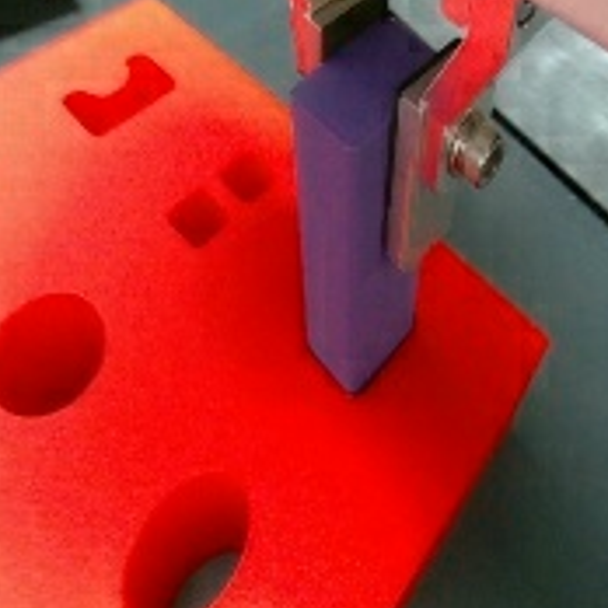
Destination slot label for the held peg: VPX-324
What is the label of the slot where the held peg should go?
The held peg should go in the slot labelled VPX-324.

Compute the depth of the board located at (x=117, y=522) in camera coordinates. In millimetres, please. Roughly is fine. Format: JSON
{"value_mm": 153}

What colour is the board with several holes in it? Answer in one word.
Red

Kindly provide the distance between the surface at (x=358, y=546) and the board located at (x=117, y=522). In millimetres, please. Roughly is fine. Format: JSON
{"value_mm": 67}

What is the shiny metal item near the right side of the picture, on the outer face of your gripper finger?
A screw or bolt head

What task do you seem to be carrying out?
Peg-in-hole insertion

